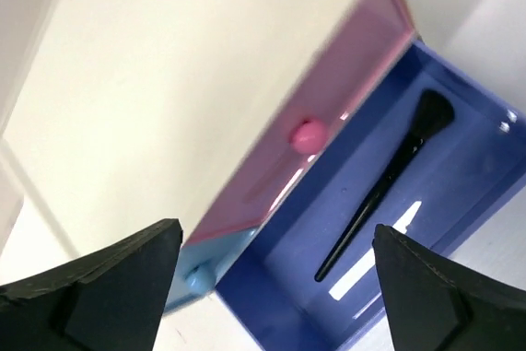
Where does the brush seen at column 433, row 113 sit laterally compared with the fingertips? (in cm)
Right by 10.7cm.
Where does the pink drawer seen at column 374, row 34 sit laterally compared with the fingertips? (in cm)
Right by 4.3cm.
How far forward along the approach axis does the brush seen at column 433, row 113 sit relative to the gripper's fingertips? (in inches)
4.9in.
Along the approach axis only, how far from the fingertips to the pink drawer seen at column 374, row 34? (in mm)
73mm.
